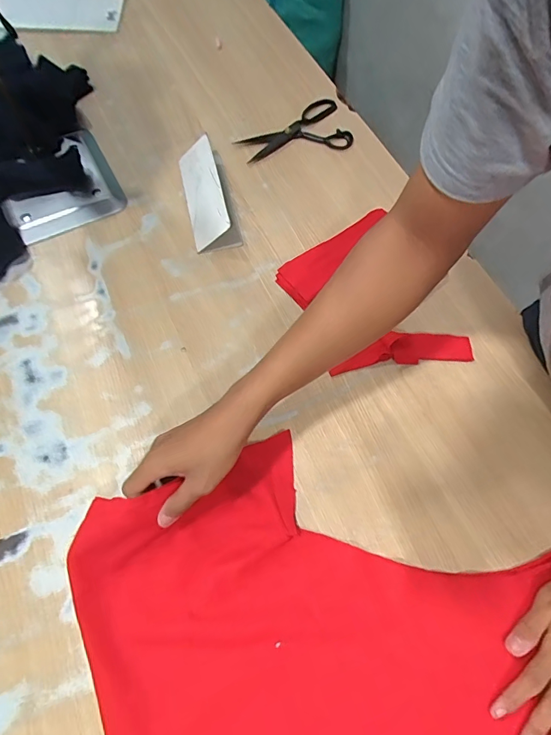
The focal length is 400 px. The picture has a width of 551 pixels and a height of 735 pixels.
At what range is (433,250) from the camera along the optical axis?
365mm

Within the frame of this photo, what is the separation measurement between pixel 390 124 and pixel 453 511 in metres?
1.370

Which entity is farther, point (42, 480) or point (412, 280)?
point (42, 480)

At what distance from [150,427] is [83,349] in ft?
0.505

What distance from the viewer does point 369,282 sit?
0.369m

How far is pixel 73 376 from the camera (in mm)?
550

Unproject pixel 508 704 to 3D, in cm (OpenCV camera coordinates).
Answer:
(23.2, 33.6, 40.2)

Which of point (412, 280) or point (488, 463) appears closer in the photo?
point (412, 280)

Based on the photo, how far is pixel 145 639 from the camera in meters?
0.423

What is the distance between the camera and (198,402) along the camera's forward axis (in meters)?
0.537

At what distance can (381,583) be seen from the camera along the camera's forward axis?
1.484 ft

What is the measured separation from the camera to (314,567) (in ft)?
1.492

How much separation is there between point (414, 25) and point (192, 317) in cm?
134.4

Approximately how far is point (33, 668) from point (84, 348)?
368 millimetres

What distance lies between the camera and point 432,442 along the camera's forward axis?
20.64 inches

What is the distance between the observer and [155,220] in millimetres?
653

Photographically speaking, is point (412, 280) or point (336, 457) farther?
point (336, 457)

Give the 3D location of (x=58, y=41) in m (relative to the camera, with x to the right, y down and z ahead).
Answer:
(-0.526, -0.790, 0.977)

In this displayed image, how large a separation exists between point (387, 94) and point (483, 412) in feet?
4.180

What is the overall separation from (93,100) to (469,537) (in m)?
0.974

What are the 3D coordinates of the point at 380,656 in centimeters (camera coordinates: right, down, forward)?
(11.3, 31.1, 43.5)

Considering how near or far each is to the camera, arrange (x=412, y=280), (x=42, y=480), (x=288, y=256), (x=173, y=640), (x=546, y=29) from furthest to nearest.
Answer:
1. (x=288, y=256)
2. (x=42, y=480)
3. (x=173, y=640)
4. (x=412, y=280)
5. (x=546, y=29)

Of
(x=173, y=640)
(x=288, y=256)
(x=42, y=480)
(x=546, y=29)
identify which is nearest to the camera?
(x=546, y=29)
